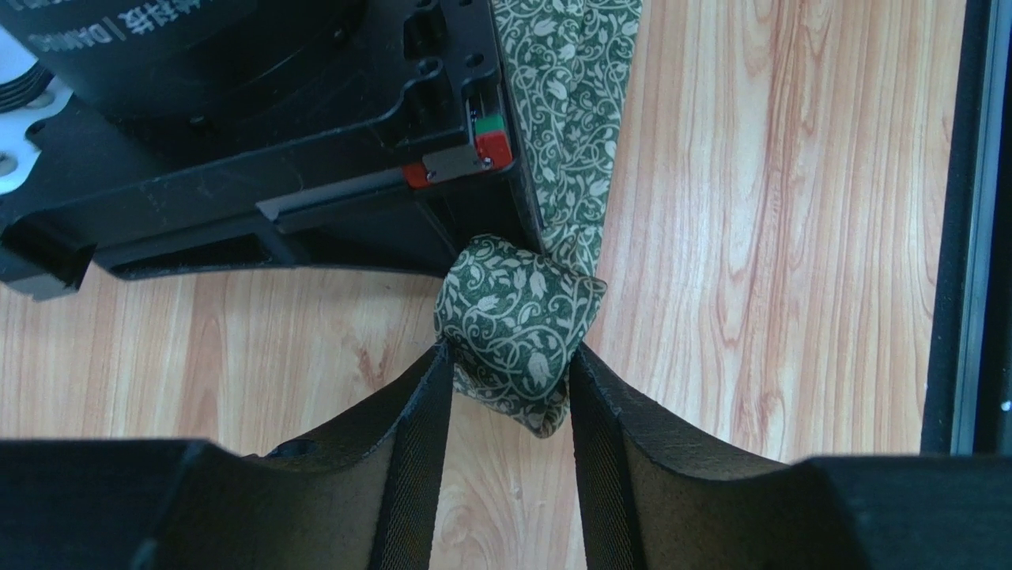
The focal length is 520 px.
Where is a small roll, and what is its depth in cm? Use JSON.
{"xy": [517, 315], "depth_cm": 13.4}
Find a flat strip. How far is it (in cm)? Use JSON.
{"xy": [570, 96], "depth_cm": 18.6}
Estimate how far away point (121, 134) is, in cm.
9.1
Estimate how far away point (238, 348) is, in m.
0.188
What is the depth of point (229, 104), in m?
0.085
